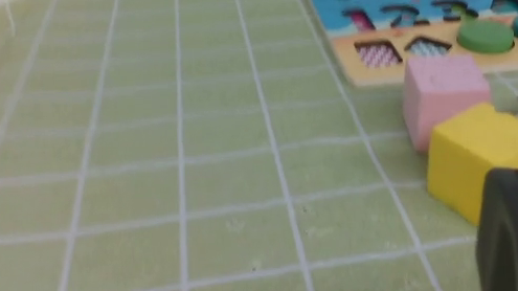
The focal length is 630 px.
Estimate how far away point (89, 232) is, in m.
0.289
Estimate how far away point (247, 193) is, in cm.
30.9
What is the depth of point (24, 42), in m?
0.466
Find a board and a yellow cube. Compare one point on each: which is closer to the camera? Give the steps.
Board: pixel (382, 17), depth ≈ 47.6 cm
Yellow cube: pixel (481, 139), depth ≈ 27.9 cm
Compare the depths: 27.9 < 47.6
Closer to the camera: yellow cube
